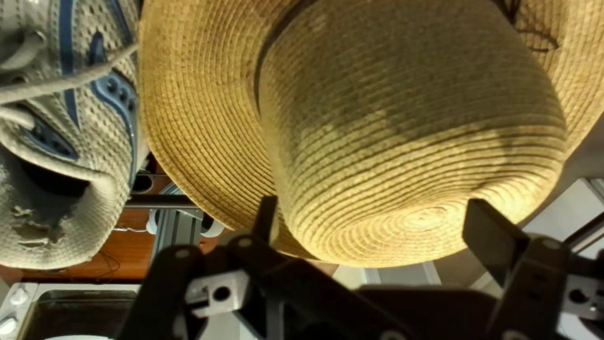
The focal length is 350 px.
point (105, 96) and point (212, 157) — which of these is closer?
point (105, 96)

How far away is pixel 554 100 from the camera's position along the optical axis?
15.0 centimetres

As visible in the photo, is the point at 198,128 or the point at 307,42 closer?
the point at 307,42

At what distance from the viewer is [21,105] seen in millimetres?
132

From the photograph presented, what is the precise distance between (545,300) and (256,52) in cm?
17.5

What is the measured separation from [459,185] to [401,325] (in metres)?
0.090

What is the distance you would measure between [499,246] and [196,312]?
0.365 ft

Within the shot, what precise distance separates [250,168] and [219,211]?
0.040 metres

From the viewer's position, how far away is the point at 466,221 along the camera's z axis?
0.514 ft

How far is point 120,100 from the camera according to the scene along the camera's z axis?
17.1 cm

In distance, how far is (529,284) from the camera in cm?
8.8

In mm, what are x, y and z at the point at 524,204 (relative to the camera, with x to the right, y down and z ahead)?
(102, 15, 160)

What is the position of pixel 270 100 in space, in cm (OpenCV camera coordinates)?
(-1.8, -3.8, 18.6)

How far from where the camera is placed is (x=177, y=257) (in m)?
0.104

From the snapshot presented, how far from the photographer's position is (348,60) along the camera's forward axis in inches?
6.02

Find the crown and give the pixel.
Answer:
(401,117)

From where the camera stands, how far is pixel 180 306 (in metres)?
0.086

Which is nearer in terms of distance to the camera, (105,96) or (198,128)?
(105,96)
